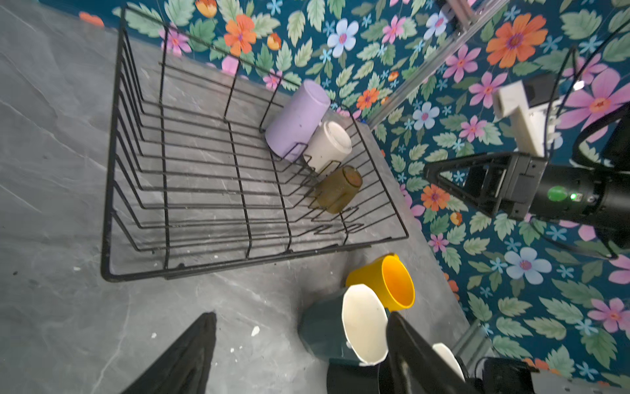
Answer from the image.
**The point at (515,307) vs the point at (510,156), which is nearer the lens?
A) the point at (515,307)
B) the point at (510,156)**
B) the point at (510,156)

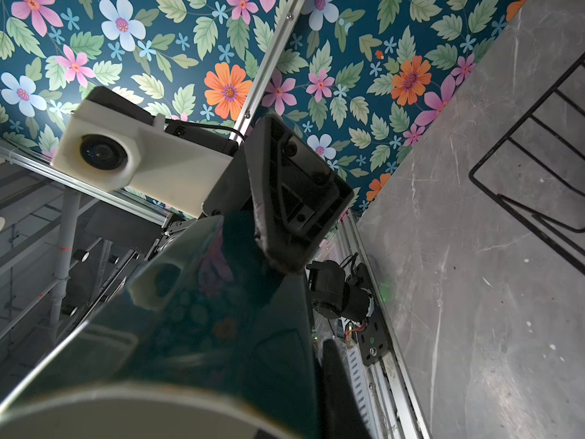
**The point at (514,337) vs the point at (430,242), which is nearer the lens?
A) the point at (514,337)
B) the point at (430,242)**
A) the point at (514,337)

